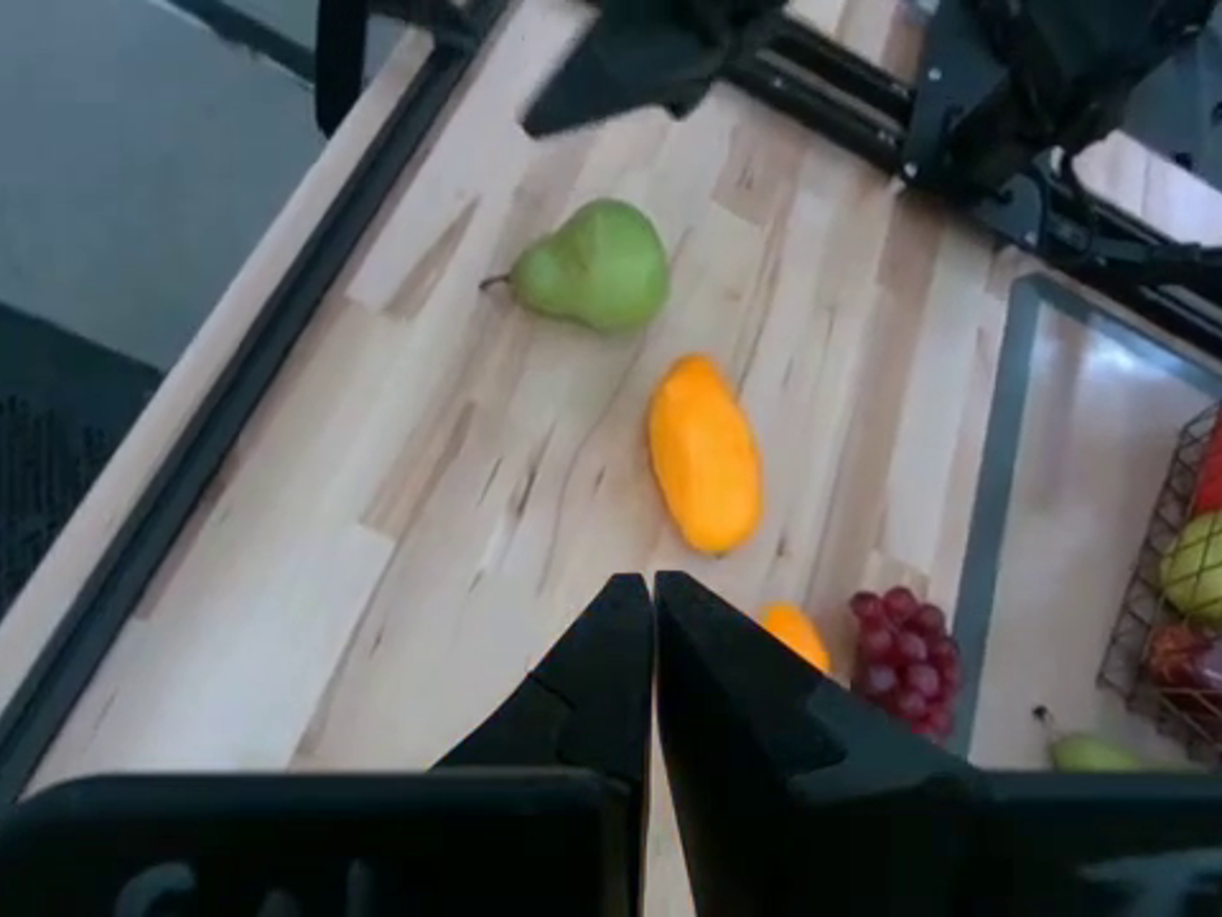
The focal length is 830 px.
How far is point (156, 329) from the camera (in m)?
1.247
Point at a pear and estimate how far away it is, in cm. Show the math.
Location: (584, 278)
Endpoints: (547, 314), (657, 232)
Apparent size = √((657 - 547)² + (314 - 232)²) = 137 px
True size ≈ 7.7 cm
Distance = focal length · true size / apparent size = 830 · 7.7 / 137 = 46.6 cm
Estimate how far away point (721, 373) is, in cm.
51.9
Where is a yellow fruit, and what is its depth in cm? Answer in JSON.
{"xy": [1218, 559], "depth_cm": 50.9}
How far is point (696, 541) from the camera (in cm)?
45.2
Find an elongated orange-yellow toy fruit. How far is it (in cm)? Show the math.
Location: (703, 449)
Endpoints: (674, 366), (734, 547)
Apparent size = √((734 - 674)² + (547 - 366)²) = 191 px
True size ≈ 10.6 cm
Distance = focal length · true size / apparent size = 830 · 10.6 / 191 = 46.1 cm
